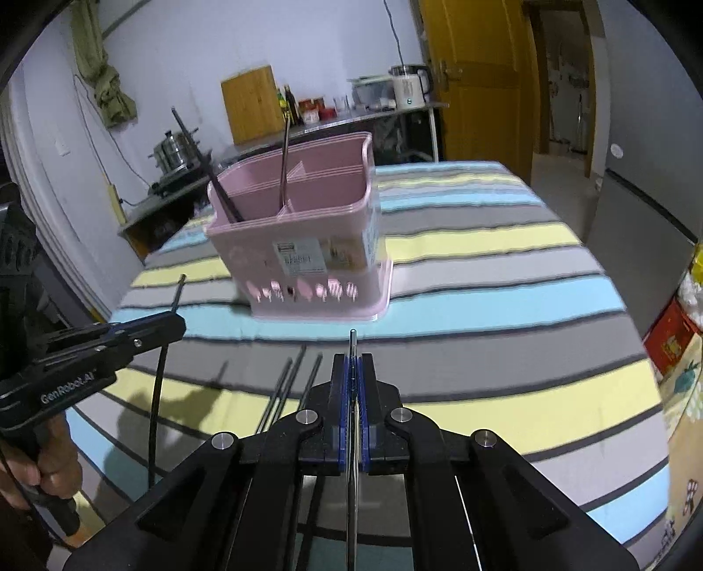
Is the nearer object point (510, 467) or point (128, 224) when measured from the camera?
point (510, 467)

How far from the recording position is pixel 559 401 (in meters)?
0.141

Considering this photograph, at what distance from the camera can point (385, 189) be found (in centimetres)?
42.9

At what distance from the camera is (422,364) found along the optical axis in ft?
0.647

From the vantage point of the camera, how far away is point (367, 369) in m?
0.106

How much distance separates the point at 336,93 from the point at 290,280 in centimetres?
160.0

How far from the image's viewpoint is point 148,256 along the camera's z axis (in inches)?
47.76

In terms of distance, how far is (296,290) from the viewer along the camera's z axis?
0.236 meters

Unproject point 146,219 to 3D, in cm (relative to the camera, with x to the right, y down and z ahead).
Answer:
(-115.5, -42.6, 117.5)

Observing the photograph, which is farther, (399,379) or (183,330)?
(399,379)

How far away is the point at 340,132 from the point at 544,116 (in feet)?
8.412

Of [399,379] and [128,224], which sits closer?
[399,379]

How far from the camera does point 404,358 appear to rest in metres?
0.204

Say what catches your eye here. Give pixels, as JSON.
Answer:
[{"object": "metal chopstick", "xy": [352, 340]}]

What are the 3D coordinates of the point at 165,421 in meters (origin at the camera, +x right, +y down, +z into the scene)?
(-0.181, 0.125, 0.199)

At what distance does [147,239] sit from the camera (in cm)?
121.0

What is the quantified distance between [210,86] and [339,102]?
2.612ft

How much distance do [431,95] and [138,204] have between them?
5.826 ft
